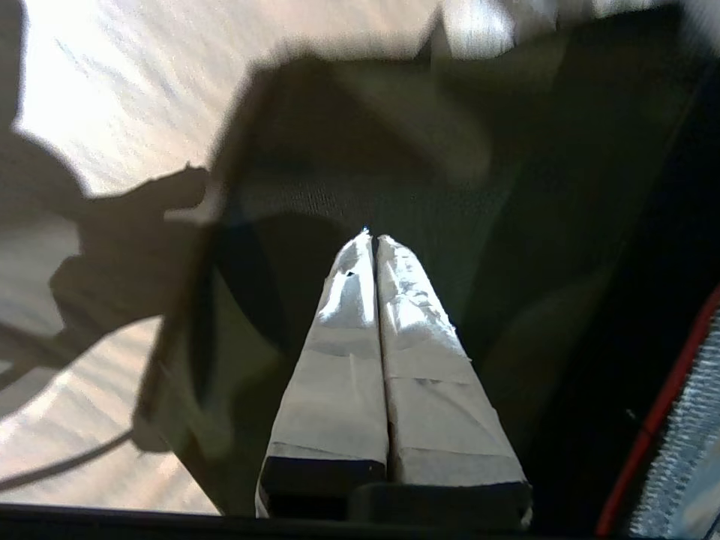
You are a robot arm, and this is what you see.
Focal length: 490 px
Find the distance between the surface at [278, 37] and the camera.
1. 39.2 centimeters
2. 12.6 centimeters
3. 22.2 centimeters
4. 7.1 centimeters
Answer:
3.
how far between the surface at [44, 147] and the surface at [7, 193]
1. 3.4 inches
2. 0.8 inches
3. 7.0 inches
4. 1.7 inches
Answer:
2.
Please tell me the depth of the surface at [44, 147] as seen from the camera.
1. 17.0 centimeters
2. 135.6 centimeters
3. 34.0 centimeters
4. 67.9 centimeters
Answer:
1.
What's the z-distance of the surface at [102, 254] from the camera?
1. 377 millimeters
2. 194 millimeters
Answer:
2.
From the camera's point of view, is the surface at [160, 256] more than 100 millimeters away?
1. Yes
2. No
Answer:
1.
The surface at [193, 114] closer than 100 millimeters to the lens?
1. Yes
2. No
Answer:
2.
